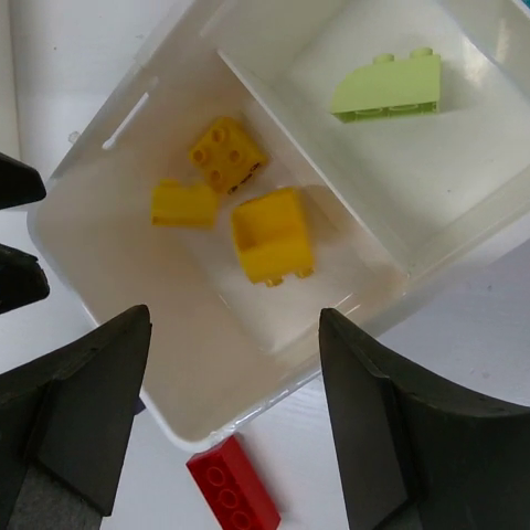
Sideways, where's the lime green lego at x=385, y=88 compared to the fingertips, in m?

0.065 metres to the right

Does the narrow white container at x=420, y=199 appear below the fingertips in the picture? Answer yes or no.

no

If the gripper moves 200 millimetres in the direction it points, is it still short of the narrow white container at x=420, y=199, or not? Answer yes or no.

no

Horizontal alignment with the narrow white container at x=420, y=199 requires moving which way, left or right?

right

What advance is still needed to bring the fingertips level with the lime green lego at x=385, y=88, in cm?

approximately 10.0 centimetres

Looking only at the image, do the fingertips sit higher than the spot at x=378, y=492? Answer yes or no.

yes

